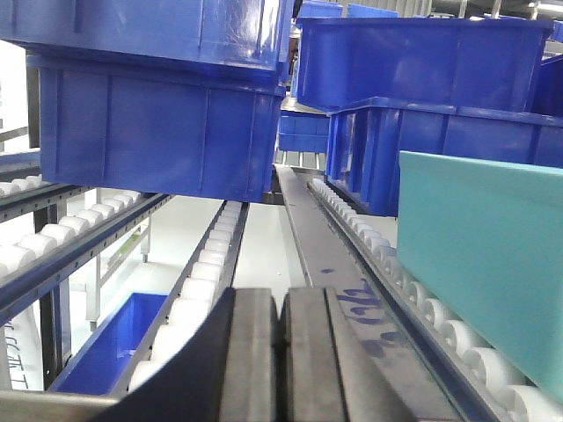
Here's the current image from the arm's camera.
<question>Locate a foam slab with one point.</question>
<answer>I don't see a foam slab.</answer>
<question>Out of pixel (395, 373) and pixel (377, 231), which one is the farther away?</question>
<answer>Pixel (377, 231)</answer>
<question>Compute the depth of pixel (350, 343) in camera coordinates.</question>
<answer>0.087 metres</answer>
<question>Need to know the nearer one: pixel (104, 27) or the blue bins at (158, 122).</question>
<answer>Pixel (104, 27)</answer>
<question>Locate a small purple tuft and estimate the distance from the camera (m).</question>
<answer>I don't see any small purple tuft in this image.</answer>
